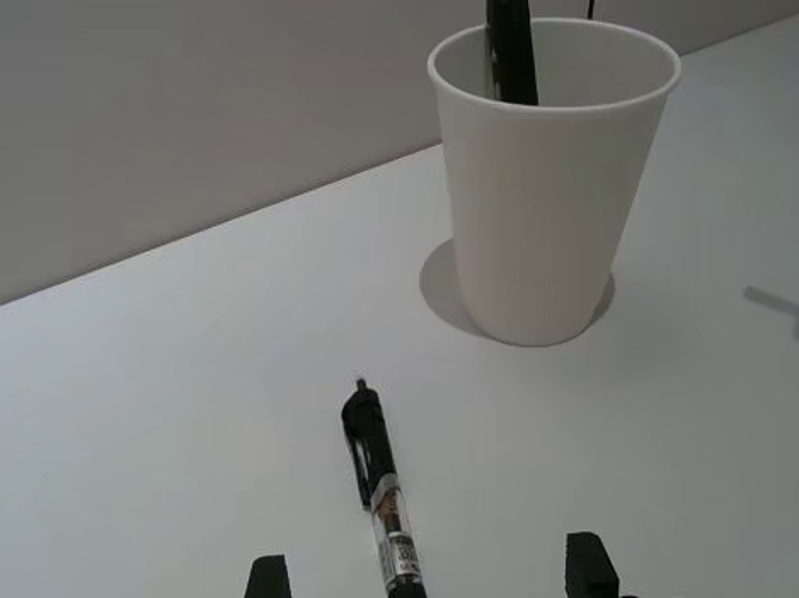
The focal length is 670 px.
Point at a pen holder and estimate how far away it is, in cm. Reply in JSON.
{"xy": [551, 183], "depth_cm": 23.1}
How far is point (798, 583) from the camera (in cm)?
21.9
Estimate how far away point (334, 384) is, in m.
0.29
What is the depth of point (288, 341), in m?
0.31
